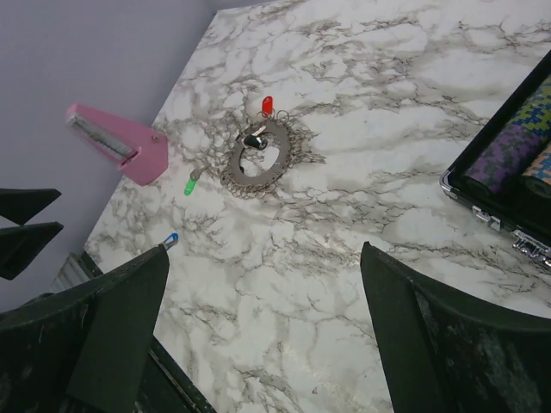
Seen from the camera, the spot at (447, 281) lies at a depth of 35.3 centimeters.
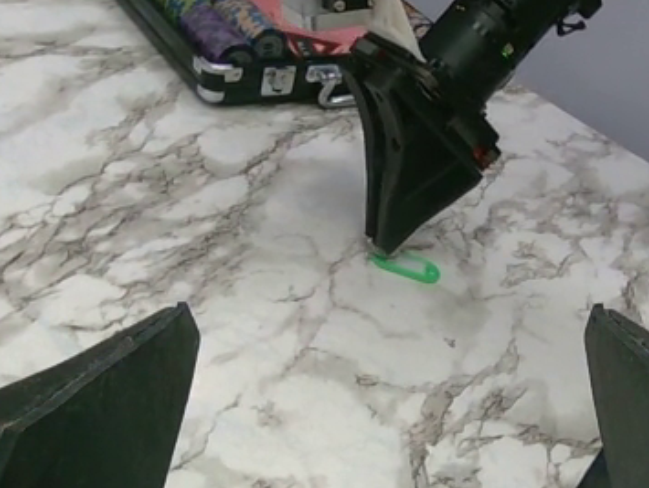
Seen from the camera, the spot at (114, 189) lies at a depth of 47.3 centimeters.
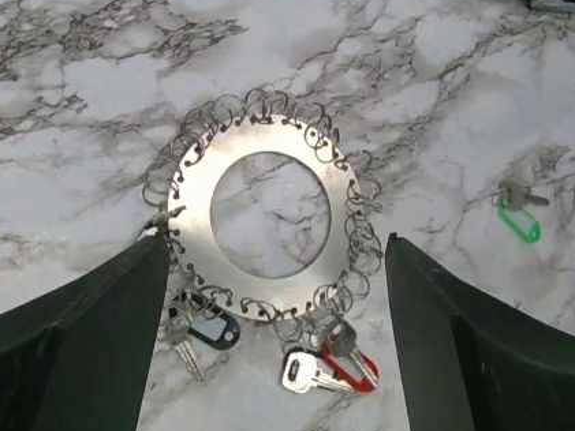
Seen from the camera, the spot at (460, 292) lies at a depth of 10.4 centimeters.
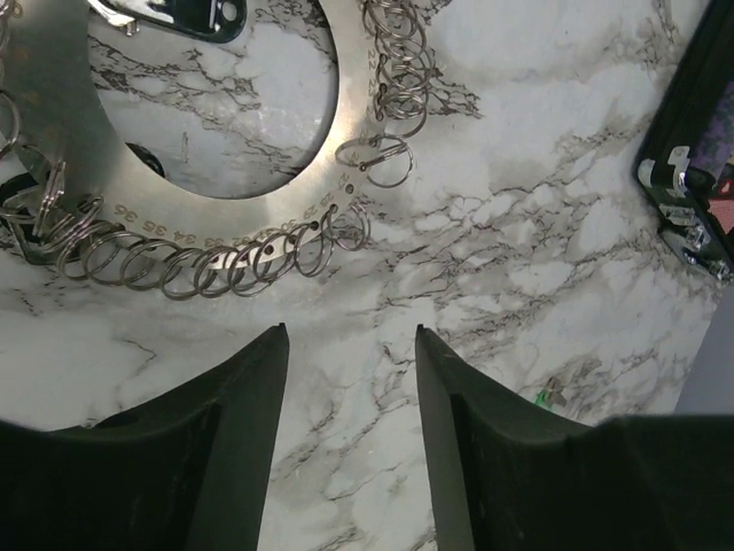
Seen from the camera, the spot at (470, 68) lies at a depth of 22.0 centimeters.
